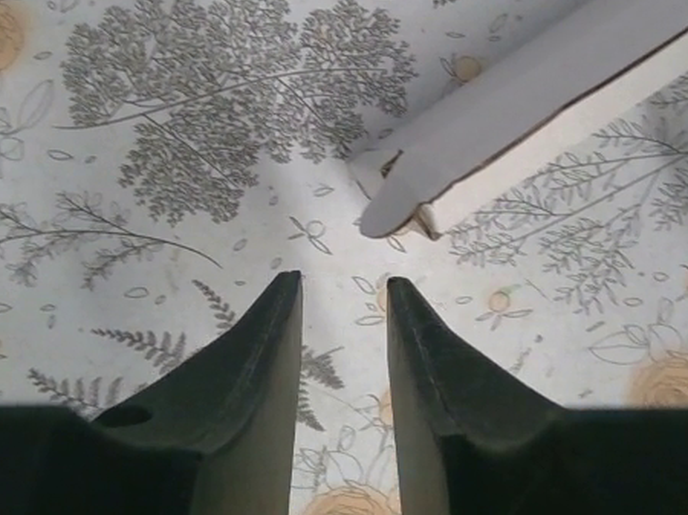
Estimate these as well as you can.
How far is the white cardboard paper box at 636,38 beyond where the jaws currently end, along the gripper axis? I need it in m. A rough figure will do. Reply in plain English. That'd be 0.06m.
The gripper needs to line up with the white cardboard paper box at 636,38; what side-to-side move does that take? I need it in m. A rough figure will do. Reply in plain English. Just about 0.07m right.
